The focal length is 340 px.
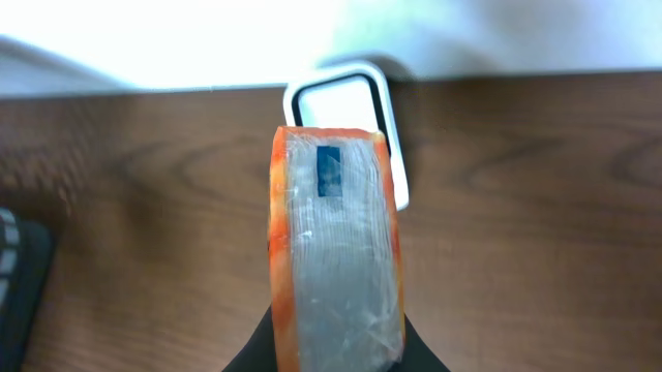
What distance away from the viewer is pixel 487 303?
11.60 inches

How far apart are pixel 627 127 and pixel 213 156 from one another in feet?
1.363

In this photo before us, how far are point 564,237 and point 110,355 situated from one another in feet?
1.550

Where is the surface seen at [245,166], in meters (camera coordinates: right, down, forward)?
(-0.093, -0.020, 0.379)

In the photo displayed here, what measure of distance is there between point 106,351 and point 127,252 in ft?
0.353

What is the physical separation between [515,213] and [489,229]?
0.091ft

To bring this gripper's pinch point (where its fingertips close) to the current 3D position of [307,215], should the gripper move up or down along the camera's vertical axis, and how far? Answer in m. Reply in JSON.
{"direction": "up", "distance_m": 0.029}

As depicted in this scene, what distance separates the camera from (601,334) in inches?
10.67

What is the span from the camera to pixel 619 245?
282mm

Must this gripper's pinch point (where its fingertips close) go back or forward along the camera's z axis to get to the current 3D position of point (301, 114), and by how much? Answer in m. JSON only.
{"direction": "forward", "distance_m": 0.189}

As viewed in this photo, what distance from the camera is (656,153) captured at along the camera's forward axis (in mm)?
292

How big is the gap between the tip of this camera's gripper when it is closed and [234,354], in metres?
0.290

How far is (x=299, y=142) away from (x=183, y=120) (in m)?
0.391

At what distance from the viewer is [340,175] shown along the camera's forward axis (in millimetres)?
67

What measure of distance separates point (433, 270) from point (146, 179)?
34.3 centimetres

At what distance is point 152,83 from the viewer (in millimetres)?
411

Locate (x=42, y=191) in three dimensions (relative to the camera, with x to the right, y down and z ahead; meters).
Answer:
(-0.375, 0.009, 0.437)

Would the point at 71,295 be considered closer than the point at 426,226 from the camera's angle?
No

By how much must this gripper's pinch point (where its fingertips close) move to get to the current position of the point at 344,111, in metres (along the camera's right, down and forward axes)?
(0.014, -0.096, 0.183)

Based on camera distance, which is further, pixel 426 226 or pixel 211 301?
pixel 211 301

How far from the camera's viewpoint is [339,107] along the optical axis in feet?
0.915

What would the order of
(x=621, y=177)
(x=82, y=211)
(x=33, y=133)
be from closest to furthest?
(x=621, y=177)
(x=82, y=211)
(x=33, y=133)

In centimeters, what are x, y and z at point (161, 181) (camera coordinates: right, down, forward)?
(-19.8, -0.4, 39.9)

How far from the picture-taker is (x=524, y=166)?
0.313 metres

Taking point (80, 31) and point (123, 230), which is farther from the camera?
point (123, 230)

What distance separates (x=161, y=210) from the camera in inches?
15.37

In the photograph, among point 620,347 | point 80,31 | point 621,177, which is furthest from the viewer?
point 80,31
